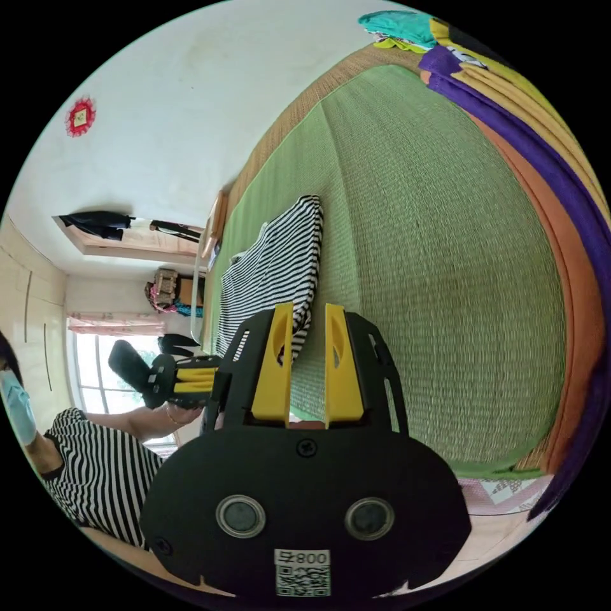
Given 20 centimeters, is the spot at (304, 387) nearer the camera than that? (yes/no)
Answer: no
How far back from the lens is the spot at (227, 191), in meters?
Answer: 0.970 meters
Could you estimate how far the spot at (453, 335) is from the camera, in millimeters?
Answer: 131 millimeters
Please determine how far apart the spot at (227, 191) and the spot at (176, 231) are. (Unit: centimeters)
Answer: 70.6 centimeters
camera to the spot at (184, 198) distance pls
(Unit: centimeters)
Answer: 94.4 centimeters
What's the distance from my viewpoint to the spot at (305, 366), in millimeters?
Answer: 295 millimeters
